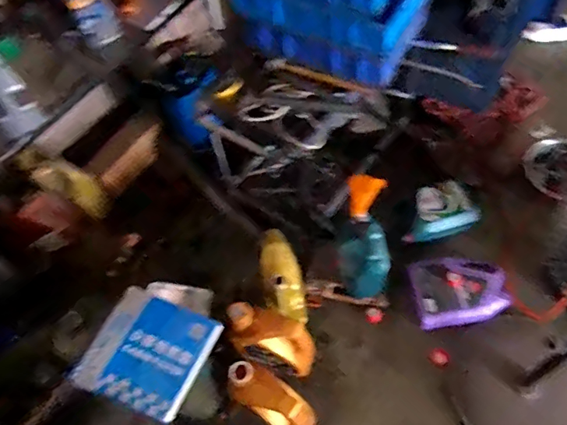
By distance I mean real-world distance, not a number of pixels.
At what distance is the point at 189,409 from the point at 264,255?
1.608 feet

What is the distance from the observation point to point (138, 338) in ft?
3.645

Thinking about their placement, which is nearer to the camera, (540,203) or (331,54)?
(331,54)

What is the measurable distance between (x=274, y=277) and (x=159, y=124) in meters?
0.838

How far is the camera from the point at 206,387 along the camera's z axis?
139.9cm

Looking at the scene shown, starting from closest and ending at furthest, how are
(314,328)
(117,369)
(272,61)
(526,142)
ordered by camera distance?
(117,369) → (272,61) → (314,328) → (526,142)

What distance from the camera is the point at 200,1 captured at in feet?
5.768

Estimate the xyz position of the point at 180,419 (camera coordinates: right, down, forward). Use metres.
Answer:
(-0.288, 0.583, 1.372)

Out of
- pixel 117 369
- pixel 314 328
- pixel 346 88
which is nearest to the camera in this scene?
pixel 117 369

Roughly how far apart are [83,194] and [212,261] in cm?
48.4

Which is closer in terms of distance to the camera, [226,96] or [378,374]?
[226,96]

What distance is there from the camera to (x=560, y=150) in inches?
62.94

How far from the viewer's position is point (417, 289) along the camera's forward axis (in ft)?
4.703

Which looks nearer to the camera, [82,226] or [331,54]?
[331,54]

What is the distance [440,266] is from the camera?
4.884 ft

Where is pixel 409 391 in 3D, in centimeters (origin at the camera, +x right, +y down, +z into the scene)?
(36.7, 52.3, 137.6)

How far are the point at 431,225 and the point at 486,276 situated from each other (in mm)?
228

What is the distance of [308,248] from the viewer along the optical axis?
159.0 cm

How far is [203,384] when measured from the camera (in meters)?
1.399

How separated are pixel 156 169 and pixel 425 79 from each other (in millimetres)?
1061

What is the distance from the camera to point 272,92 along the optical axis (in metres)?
1.276

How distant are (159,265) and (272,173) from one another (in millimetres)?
516

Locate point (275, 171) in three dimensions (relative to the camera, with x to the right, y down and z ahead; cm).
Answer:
(-2.7, -14.0, 165.5)
